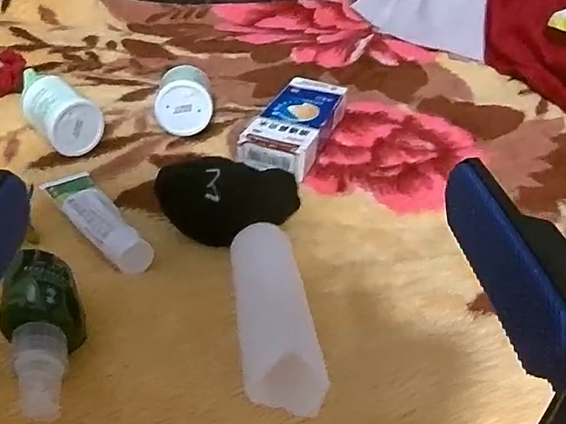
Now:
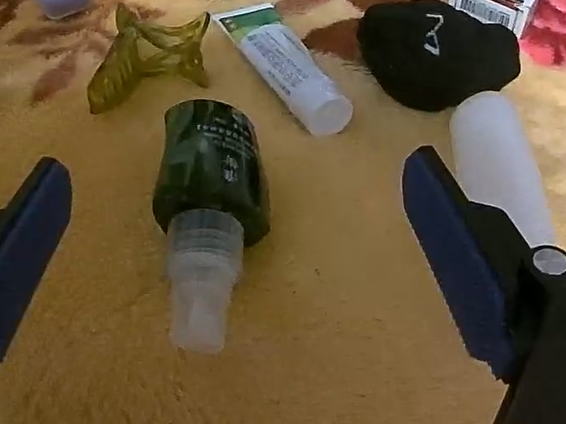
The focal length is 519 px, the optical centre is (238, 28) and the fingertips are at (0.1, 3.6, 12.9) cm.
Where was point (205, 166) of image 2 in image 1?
[33, 293]
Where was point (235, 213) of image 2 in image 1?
[59, 325]
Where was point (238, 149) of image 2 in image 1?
[55, 282]
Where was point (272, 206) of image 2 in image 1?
[89, 323]
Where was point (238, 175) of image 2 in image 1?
[57, 299]
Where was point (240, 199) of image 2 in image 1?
[63, 316]
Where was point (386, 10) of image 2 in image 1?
[175, 170]
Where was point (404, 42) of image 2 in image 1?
[189, 194]
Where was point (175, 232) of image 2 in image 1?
[17, 340]
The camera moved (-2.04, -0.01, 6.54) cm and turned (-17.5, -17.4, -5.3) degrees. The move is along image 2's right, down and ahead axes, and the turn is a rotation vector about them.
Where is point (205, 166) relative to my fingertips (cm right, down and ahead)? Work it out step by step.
Same point in image 1: (33, 293)
Lens distortion: too large to triangulate
Estimated depth ≈ 15.0 cm
Right of the camera = (x − centre x) × depth / focal length = (205 − 238) × 15.0 / 519 = -1.0 cm
Down from the camera = (y − centre y) × depth / focal length = (166 − 28) × 15.0 / 519 = 4.0 cm
From the fingertips = (right, down, depth) − fingertips = (-1.0, 4.0, 15.0) − (0.1, 3.6, 12.9) = (-1.1, 0.4, 2.1) cm
Between the fingers? no
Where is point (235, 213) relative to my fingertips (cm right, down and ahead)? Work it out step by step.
Same point in image 1: (59, 325)
Lens distortion: too large to triangulate
Estimated depth ≈ 14.2 cm
Right of the camera ≈ -0.1 cm
Down from the camera ≈ 5.3 cm
From the fingertips = (right, down, depth) − fingertips = (-0.1, 5.3, 14.2) − (0.1, 3.6, 12.9) = (-0.2, 1.7, 1.3) cm
Between the fingers? no
